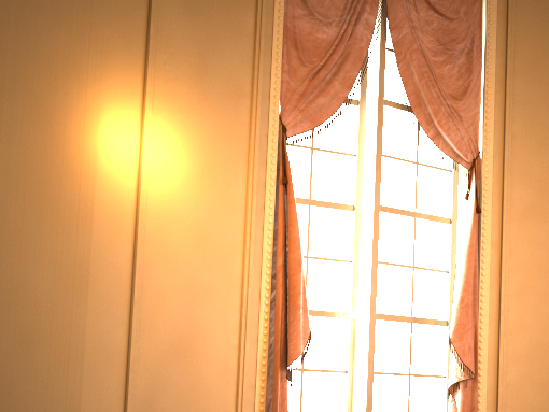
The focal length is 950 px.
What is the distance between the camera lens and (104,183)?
4341mm

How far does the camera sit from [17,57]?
158 inches

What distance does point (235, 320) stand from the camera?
4.80 meters

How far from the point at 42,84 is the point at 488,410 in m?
3.00

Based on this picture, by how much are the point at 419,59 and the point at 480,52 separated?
42 centimetres

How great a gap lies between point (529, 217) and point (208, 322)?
6.87 feet

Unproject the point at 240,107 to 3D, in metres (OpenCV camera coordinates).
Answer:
(-0.17, -0.50, 4.98)

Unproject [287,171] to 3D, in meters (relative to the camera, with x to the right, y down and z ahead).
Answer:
(0.07, -0.18, 5.05)

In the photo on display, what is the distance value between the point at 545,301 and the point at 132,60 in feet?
8.91

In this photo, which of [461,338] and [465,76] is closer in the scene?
[461,338]

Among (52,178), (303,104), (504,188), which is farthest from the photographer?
(504,188)

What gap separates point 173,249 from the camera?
4.61 meters

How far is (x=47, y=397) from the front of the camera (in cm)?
398

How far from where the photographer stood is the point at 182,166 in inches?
185

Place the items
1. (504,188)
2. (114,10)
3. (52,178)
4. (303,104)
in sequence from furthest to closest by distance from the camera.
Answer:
1. (504,188)
2. (303,104)
3. (114,10)
4. (52,178)

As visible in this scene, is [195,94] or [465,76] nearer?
[195,94]

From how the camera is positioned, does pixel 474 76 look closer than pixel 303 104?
No

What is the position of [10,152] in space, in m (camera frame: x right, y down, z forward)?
(-1.04, -0.21, 3.93)

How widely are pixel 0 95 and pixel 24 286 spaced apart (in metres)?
0.76

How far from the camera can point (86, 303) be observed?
13.8ft

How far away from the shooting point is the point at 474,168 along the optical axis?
220 inches

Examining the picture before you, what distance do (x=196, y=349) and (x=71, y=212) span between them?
933 mm

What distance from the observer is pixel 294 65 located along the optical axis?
5.22 meters
